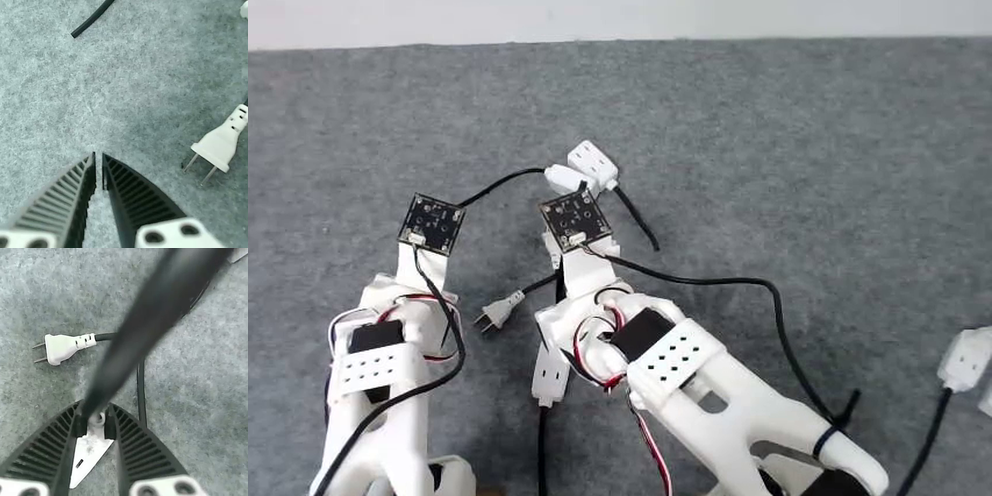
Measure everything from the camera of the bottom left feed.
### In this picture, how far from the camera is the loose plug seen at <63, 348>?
171 millimetres

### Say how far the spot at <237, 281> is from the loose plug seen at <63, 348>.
136 millimetres

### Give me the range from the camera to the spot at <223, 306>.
174 millimetres

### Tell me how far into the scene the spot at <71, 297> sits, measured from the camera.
185 millimetres

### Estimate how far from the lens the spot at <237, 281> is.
174 millimetres

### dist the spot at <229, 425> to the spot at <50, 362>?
135 millimetres

